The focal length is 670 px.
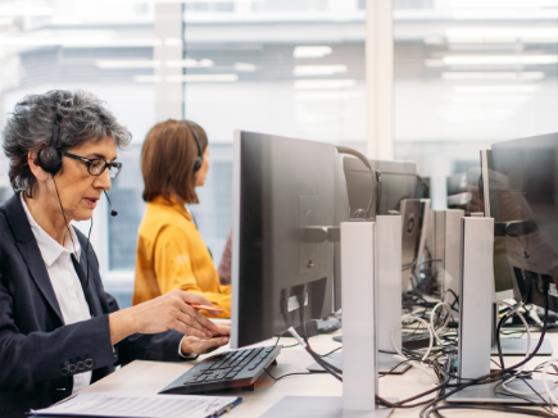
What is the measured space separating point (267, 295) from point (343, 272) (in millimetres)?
145

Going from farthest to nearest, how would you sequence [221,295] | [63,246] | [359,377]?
1. [221,295]
2. [63,246]
3. [359,377]

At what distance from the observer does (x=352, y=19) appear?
144 inches

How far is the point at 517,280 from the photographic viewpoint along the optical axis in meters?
1.46

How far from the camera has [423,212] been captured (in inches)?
81.7

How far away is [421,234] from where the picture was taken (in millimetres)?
2071

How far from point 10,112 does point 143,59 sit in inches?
91.5

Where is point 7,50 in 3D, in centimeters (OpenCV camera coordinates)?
(-142, -84, 391)

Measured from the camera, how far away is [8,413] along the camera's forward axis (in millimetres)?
1369

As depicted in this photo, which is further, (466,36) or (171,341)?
(466,36)

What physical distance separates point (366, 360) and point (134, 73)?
3.07 metres

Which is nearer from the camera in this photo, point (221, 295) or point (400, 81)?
point (221, 295)

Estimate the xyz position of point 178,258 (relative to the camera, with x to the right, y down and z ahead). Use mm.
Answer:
(-328, 170, 2348)

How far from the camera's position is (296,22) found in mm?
3714

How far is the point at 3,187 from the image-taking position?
372 centimetres

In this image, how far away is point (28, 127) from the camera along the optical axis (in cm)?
159

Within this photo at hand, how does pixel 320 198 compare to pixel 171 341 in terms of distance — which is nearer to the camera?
pixel 320 198

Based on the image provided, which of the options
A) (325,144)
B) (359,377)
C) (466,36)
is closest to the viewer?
(359,377)

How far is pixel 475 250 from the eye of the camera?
1.22m

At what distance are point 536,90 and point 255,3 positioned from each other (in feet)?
5.24

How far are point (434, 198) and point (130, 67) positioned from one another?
181 cm

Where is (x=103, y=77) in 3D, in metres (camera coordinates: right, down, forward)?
(-0.93, -0.71, 3.90)

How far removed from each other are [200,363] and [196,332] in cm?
15
